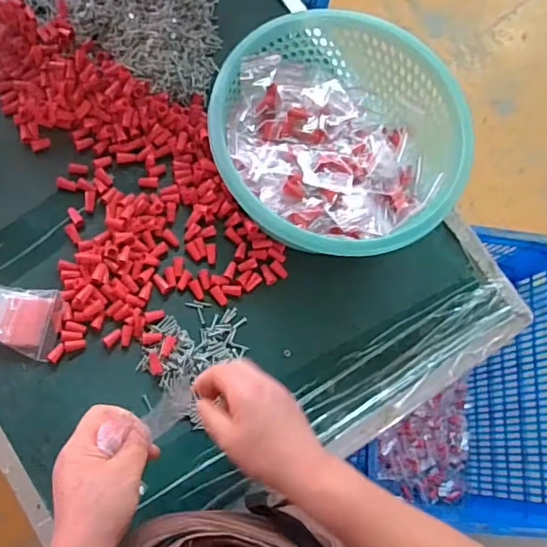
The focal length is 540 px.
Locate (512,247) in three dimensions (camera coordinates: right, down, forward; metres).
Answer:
(0.513, -0.046, 1.304)

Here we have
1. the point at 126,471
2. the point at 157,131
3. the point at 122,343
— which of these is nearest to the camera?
the point at 126,471

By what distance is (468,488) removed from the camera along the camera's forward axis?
135.8cm

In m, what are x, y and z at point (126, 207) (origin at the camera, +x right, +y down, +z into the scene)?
(-0.172, -0.073, 0.604)

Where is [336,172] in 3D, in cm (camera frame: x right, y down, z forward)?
(6.0, -10.1, 59.0)

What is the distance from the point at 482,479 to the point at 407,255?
90.7 cm

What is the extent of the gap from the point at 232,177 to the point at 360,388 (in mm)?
272

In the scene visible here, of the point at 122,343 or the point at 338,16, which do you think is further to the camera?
the point at 338,16

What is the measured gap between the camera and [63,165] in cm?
61.6

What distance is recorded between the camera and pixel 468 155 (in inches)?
24.26

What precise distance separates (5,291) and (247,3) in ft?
1.596

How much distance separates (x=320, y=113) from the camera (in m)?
0.631

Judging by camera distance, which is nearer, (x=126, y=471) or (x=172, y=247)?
(x=126, y=471)

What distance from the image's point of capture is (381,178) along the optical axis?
24.47 inches

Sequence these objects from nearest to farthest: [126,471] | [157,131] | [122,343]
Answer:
[126,471], [122,343], [157,131]

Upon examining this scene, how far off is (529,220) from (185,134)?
1388 millimetres

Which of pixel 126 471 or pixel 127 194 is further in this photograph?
pixel 127 194

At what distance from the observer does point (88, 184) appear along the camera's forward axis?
607 mm

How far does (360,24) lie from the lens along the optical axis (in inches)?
25.59

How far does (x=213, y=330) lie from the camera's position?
1.943 feet

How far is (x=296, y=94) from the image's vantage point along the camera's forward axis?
650 mm

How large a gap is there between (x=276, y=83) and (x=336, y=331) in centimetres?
28.4

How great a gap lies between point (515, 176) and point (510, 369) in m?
0.665
